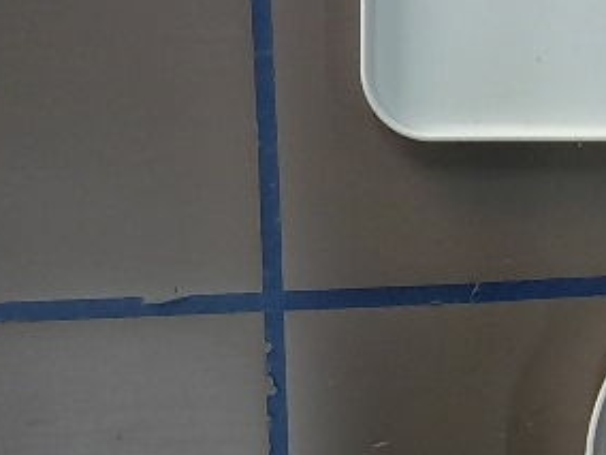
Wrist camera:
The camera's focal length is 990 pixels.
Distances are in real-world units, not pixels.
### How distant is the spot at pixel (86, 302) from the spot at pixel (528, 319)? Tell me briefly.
roughly 22.1 cm

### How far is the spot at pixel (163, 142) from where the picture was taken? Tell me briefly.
Estimated at 49.7 cm.

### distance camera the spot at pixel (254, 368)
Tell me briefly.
Somewhere near 49.3 cm.

